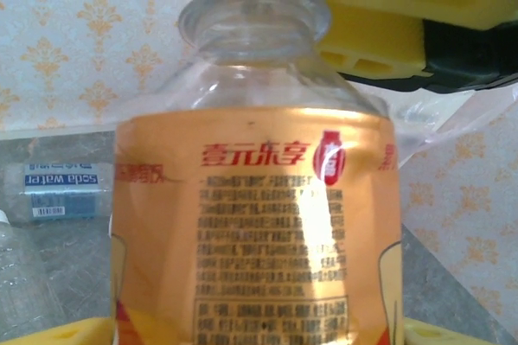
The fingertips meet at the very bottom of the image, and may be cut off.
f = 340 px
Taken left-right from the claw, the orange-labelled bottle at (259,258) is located 0.3cm right.
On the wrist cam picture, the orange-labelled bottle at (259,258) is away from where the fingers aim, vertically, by 3.7cm up.
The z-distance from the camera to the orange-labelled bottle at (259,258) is 6.1cm.
